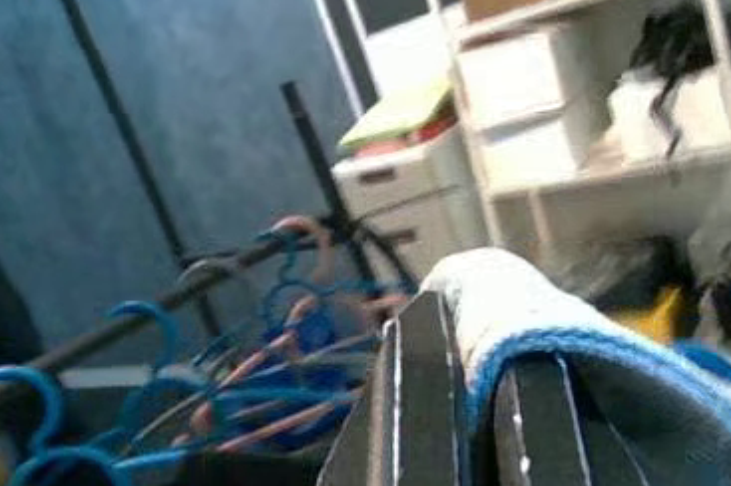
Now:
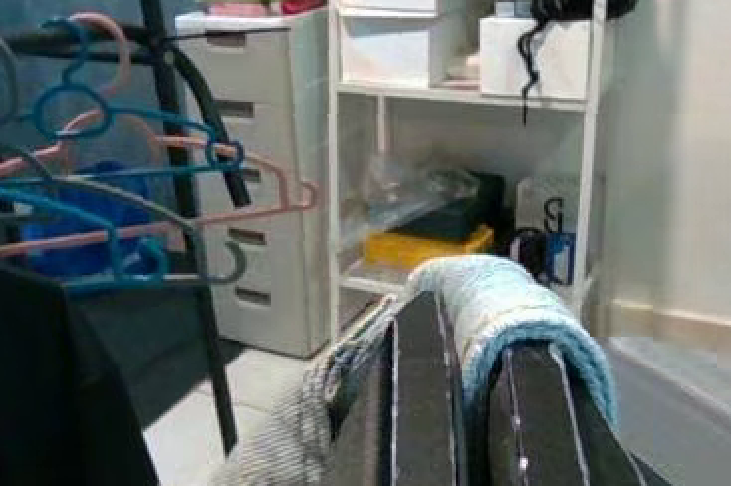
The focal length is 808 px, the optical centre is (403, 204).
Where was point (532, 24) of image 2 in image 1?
[660, 86]
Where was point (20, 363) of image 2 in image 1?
out of view
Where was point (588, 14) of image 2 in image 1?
[712, 61]
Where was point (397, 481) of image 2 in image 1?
on the gripper
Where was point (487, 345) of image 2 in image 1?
on the gripper
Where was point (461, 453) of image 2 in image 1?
on the gripper
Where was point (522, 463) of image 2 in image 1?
on the gripper
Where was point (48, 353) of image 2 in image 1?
out of view
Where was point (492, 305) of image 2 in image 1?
on the gripper
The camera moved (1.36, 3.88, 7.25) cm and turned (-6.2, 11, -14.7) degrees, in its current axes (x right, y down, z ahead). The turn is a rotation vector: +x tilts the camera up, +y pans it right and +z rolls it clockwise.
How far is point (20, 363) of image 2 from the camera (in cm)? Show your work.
In image 1: out of view, so can't triangulate
Depth ≈ 50.8 cm
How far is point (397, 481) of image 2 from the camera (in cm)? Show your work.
In image 1: it moves with the camera, so can't triangulate
Depth ≈ 7.1 cm
